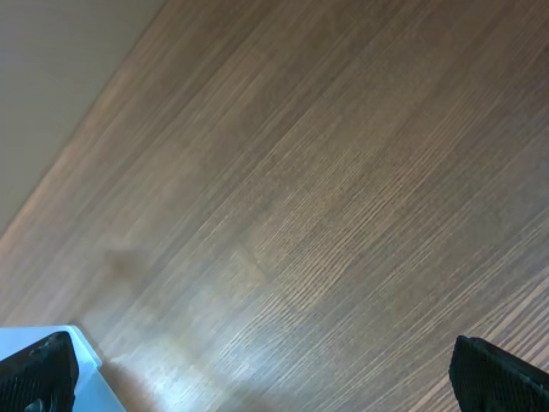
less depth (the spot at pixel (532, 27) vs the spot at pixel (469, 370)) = the spot at pixel (469, 370)
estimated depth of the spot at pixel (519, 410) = 0.072 m
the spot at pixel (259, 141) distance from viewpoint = 0.421 m
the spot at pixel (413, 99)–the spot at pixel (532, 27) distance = 0.113 m
